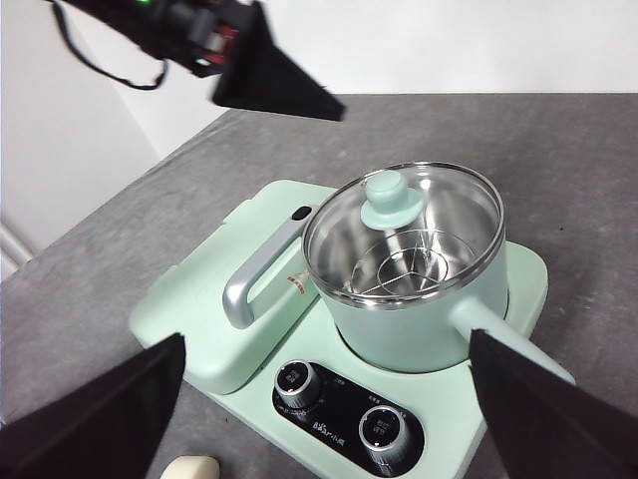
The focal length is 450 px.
Which direction, right or left, takes the gripper farther from the steamer at (409, 330)?
Left
Tell me: does a rightward step of the gripper take it away from the steel rack at (399, 263)?
No
gripper goes 55 cm forward, fingertips past the steel rack at (399, 263)?
Yes
